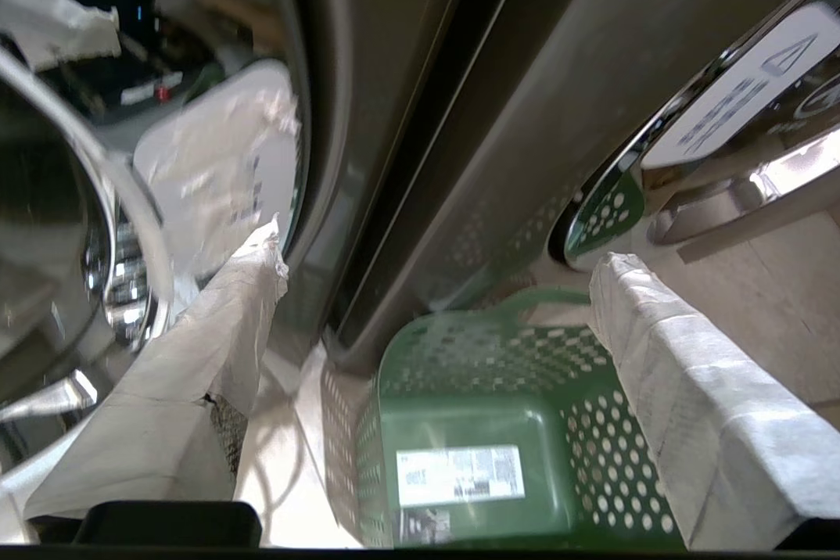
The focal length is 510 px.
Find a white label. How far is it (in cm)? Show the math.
Pixel: (460, 475)
Edges: (397, 479), (521, 470)
Apparent size = √((521 - 397)² + (479 - 470)²) = 124 px
Physical size ≈ 18.9 cm
Distance from the camera = focal length · physical size / apparent size = 510 · 18.9 / 124 = 77.7 cm
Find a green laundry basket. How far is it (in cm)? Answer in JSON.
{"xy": [505, 461], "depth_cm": 76.1}
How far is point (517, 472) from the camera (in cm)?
75.8
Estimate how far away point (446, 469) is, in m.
0.746
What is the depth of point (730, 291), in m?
1.042
